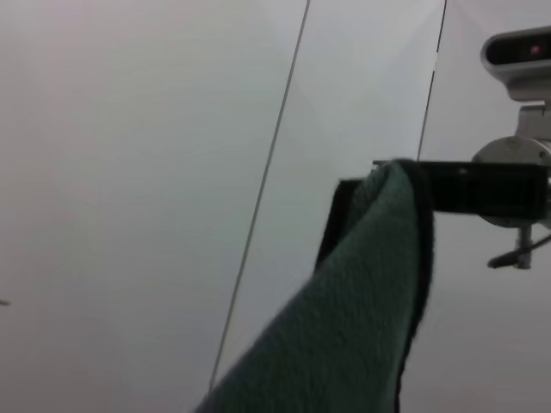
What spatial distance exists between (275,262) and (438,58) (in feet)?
1.83

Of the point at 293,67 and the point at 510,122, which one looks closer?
the point at 293,67

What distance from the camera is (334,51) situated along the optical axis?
2.543ft

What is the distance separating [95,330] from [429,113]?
704 mm

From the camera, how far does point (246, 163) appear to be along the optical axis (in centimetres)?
65.6

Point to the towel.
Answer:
(361, 327)

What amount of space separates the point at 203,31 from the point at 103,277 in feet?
1.00

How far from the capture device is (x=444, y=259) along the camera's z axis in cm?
87.9

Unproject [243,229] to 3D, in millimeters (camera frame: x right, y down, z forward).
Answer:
(-33, 25, 651)

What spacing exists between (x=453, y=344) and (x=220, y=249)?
43.8 cm

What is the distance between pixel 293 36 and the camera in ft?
2.35

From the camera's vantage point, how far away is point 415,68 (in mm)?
918

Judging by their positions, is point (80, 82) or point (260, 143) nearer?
point (80, 82)

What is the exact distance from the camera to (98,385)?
20.54 inches

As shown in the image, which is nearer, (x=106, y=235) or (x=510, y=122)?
(x=106, y=235)

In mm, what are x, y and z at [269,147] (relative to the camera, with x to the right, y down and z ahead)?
(0, -81, 684)

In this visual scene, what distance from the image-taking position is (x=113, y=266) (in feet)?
1.75

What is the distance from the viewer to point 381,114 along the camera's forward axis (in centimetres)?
85.0
